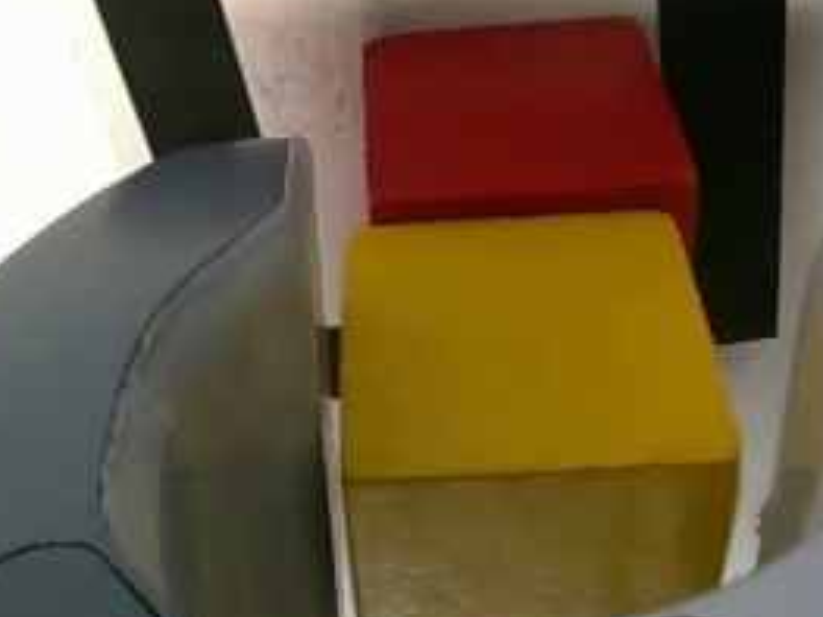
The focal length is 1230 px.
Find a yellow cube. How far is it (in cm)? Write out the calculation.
Pixel: (542, 458)
Opposite edges: (341, 435), (732, 412)
Span in the image = √((732 − 341)² + (435 − 412)²) = 392 px
Physical span ≈ 3.9 cm
Depth = focal length × physical span ÷ span in the image = 1230 × 3.9 ÷ 392 = 12.2 cm
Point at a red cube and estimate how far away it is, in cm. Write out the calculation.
Pixel: (521, 120)
Opposite edges: (367, 134), (680, 134)
Span in the image = 680 − 367 = 313 px
Physical span ≈ 4.0 cm
Depth = focal length × physical span ÷ span in the image = 1230 × 4.0 ÷ 313 = 15.7 cm
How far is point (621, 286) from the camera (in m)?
0.136
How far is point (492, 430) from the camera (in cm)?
12.3
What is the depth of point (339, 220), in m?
0.202
